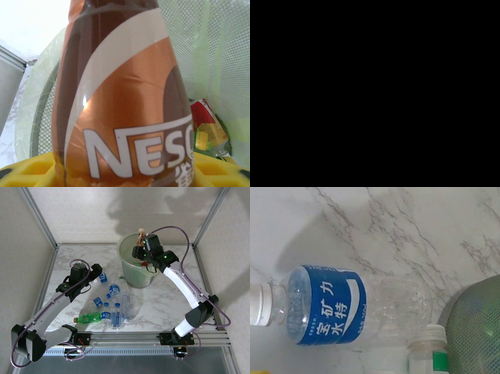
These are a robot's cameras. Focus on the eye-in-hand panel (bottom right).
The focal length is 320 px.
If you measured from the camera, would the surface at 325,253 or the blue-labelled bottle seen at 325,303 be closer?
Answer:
The blue-labelled bottle seen at 325,303
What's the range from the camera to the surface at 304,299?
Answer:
About 0.239 m
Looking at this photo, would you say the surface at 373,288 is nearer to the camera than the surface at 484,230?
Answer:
Yes
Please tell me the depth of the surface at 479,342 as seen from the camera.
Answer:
About 0.306 m
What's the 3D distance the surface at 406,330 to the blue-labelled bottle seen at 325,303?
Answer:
About 0.138 m
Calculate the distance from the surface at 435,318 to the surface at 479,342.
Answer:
About 0.077 m
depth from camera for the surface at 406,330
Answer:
About 0.348 m
